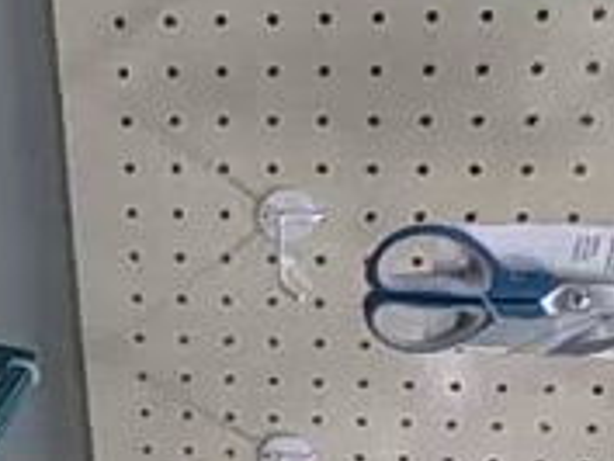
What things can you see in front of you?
I can see a pegboard, hooks with round white bases, scissors on a pale backing, and a dark teal object at the left edge.

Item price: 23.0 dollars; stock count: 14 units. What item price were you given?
23.0 dollars

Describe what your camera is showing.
A pair of blue-handled scissors on a pale card sits sideways against a beige pegboard, with a white hook to its left and part of another round white base below.

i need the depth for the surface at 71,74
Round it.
approx. 0.42 m

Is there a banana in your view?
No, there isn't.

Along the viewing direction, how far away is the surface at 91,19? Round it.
approx. 0.41 m

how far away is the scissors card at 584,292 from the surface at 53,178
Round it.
approx. 0.32 m

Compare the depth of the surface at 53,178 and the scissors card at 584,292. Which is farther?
the surface at 53,178

